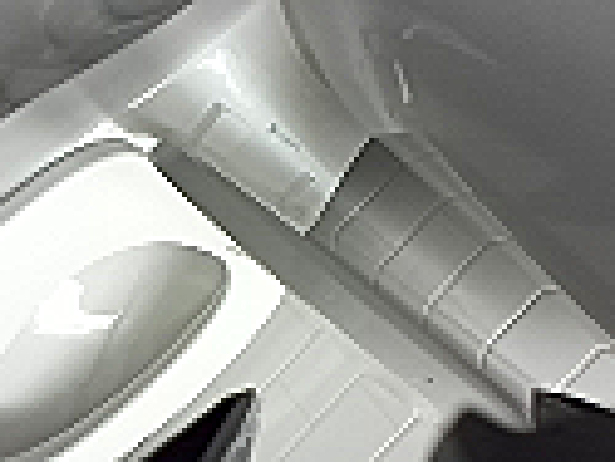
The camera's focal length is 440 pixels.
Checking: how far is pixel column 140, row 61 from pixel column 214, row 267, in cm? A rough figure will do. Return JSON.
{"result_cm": 24}
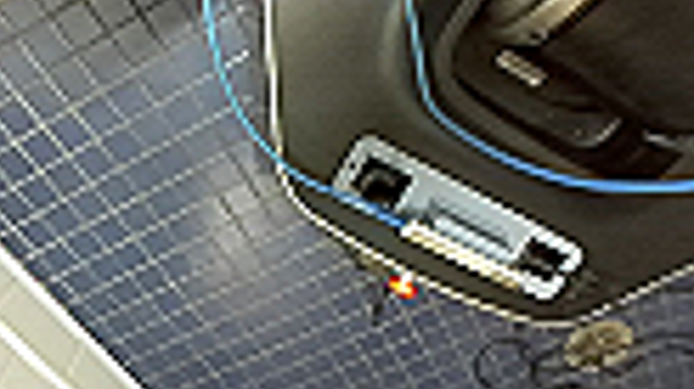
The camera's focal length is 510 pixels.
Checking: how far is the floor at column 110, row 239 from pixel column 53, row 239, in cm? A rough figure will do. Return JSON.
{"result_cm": 9}
